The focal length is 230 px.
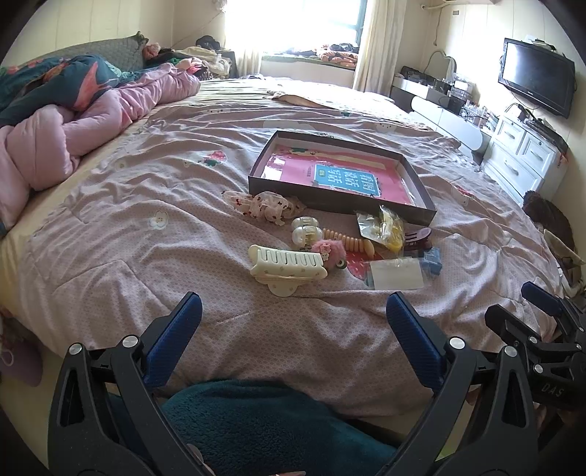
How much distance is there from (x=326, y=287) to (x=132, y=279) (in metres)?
0.217

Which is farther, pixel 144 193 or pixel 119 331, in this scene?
pixel 144 193

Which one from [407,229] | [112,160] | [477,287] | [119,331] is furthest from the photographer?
[112,160]

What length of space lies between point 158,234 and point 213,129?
15.26 inches

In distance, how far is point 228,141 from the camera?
45.8cm

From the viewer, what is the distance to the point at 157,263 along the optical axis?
0.736 feet

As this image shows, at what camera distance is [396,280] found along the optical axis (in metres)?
0.235

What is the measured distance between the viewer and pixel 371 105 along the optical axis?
1083mm

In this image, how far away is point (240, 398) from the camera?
13.5 cm

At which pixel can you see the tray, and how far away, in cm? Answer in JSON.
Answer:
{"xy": [341, 203], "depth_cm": 32.1}

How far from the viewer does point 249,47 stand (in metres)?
1.976

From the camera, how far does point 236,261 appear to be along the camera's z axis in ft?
0.756

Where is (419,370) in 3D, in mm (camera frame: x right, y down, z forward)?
(52, 56, 70)

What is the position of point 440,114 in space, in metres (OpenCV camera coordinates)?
(1.334, -1.074, 1.507)

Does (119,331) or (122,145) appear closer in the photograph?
(119,331)

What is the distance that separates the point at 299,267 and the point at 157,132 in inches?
23.35

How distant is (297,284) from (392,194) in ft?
0.912

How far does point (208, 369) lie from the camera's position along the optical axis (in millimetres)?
167

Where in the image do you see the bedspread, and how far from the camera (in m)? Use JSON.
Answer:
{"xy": [147, 256], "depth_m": 0.229}
